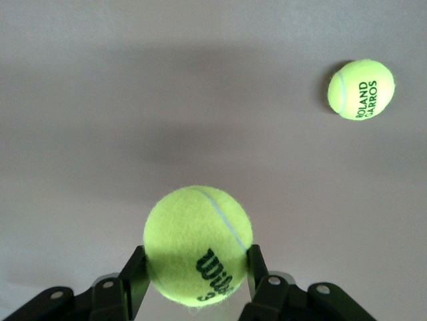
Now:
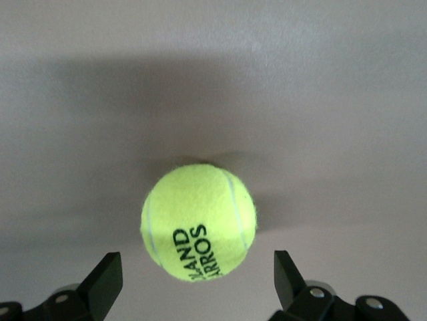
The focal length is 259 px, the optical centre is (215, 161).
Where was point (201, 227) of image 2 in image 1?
[374, 83]
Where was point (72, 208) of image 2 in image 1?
[278, 84]
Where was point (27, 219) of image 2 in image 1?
[252, 88]
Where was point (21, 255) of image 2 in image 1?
[240, 110]
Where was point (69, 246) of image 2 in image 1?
[268, 108]
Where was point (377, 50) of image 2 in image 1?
out of view
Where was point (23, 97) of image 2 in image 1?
[276, 16]
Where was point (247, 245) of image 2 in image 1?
[389, 101]
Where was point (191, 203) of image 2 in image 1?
[370, 72]
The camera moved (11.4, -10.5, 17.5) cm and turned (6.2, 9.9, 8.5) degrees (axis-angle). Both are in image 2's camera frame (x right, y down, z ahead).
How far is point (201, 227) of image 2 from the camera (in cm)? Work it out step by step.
Same point in image 1: (374, 83)
Lens distortion: small
Corrected for the turn = (374, 83) rotated by (-6.2, -9.9, -8.5) degrees = (305, 101)
Parallax in y = 101 − 227 = -126 px
Pixels from centre = 101 − 161 = -60 px
Depth = (focal length × move down − pixels from centre × move ahead) / parallax = (259 × (-10.5) − (-60) × 17.5) / (-126) = (-2719.5 − (-1050)) / (-126) = -1669.5 / (-126) = 13.2 cm
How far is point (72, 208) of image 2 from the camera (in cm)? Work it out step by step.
Same point in image 1: (278, 84)
Lens distortion: small
Corrected for the turn = (278, 84) rotated by (-6.2, -9.9, -8.5) degrees = (222, 110)
Parallax in x = 222 − 72 = 150 px
Pixels from centre = 222 − 215 = 7 px
Depth = (focal length × move right − pixels from centre × move ahead) / parallax = (259 × 11.4 − 7 × 17.5) / 150 = (2952.6 − 122.5) / 150 = 2830.1 / 150 = 18.9 cm
